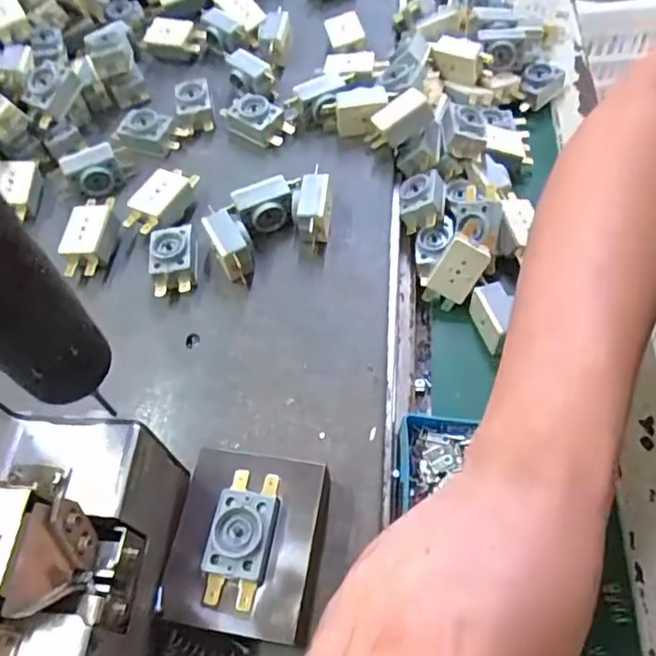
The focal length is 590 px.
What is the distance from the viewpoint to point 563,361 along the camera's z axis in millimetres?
239

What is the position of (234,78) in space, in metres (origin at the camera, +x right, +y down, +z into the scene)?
(-0.072, -0.193, 0.460)

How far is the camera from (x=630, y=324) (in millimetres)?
238

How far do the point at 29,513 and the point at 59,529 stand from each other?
12mm

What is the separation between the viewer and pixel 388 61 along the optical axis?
456mm

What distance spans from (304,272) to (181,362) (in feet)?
0.315

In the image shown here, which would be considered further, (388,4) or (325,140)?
(388,4)

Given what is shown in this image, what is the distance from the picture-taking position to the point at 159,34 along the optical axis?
491 mm

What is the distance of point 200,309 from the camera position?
37.6 cm

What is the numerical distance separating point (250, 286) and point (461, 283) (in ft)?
0.445

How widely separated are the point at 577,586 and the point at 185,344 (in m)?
0.251

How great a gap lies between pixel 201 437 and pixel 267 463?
0.055 meters

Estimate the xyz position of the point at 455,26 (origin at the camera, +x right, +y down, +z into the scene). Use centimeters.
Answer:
(10.5, -24.9, 49.1)

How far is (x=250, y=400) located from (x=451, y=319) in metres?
0.146

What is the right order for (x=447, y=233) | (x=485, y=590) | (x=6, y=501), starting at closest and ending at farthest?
(x=485, y=590) < (x=6, y=501) < (x=447, y=233)

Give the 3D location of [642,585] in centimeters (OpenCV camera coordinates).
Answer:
(16.1, 13.2, 30.4)

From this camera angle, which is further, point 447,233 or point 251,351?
point 447,233

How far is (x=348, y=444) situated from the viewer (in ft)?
1.060

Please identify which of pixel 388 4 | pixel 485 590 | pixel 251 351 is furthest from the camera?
pixel 388 4

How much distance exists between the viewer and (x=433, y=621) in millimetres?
190

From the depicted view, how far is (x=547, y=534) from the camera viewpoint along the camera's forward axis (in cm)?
20.2

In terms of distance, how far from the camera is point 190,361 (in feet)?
1.181

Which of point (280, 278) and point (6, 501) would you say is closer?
point (6, 501)
